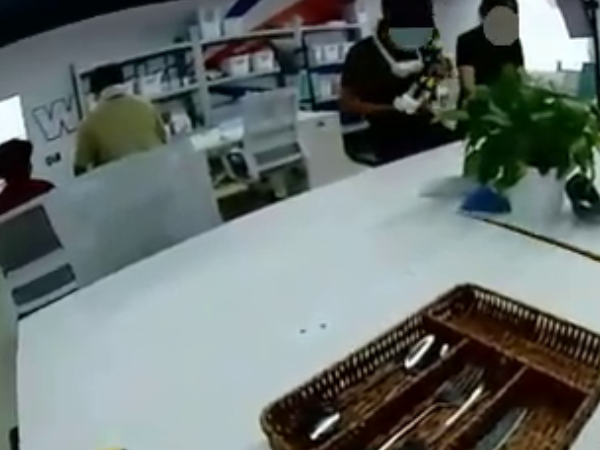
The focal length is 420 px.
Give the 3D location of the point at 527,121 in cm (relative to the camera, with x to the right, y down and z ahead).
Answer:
(43.0, -21.4, 70.4)

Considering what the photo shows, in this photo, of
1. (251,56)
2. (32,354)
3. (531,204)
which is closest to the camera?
(32,354)

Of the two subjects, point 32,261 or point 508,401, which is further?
point 32,261

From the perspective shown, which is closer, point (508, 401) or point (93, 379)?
point (508, 401)

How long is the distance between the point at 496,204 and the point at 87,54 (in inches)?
198.19

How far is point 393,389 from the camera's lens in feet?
1.478

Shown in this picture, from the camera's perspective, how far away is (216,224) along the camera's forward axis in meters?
1.191

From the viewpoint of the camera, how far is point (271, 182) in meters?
3.325

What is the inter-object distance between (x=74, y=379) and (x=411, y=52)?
1642mm

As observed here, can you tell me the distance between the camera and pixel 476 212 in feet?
3.015

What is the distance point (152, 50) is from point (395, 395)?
523.6cm

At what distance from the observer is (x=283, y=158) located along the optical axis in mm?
2937

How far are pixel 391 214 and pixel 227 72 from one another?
470.3 cm

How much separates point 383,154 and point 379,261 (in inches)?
43.56

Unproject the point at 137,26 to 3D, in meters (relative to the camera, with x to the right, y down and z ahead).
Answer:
(-2.060, -2.489, 4.486)

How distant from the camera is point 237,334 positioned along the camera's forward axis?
63.2cm

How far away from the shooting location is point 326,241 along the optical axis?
2.981 ft

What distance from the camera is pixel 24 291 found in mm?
1769

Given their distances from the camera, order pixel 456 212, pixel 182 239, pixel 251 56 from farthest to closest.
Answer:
pixel 251 56
pixel 182 239
pixel 456 212

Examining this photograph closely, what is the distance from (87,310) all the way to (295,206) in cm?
62.2

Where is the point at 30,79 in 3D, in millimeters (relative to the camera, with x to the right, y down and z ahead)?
(-3265, -1829, 4036)

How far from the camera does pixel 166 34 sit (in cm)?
468.5

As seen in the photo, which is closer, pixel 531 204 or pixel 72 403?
pixel 72 403
